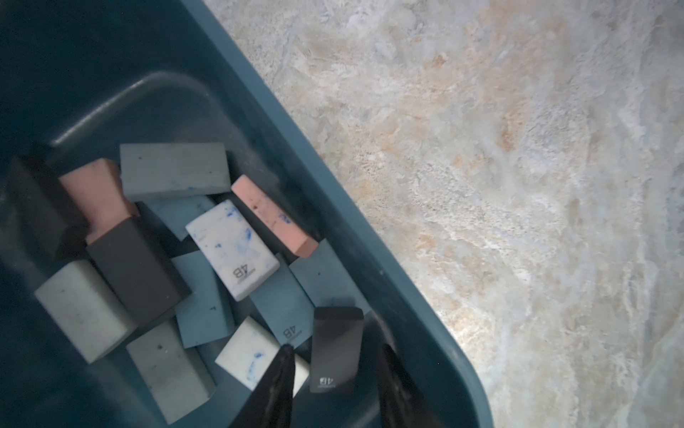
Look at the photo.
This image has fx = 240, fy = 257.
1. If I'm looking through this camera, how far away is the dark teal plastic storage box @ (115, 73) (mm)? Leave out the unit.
121
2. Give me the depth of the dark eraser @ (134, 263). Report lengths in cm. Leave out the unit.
11.1
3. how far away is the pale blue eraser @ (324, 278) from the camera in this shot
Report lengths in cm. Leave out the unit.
12.8
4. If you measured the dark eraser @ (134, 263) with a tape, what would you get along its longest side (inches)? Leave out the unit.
1.7
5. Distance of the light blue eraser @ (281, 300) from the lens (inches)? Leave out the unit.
4.9
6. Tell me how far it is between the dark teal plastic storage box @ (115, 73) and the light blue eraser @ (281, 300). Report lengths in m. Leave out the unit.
0.137
